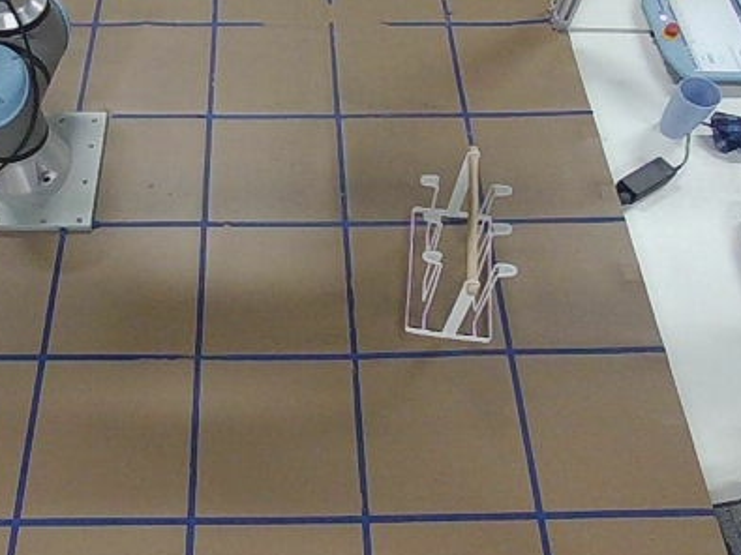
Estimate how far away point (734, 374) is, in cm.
112.2
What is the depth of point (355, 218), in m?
1.184
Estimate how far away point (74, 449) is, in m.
0.994
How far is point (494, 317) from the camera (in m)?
1.089
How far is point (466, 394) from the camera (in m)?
1.029
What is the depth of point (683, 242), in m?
1.245
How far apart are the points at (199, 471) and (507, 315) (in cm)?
52.9
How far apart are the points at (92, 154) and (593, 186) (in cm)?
88.7
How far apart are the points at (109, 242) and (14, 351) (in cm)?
23.2
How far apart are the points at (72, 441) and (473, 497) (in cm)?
57.3
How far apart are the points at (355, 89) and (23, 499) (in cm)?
91.0
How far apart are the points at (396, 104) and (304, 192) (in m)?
0.268
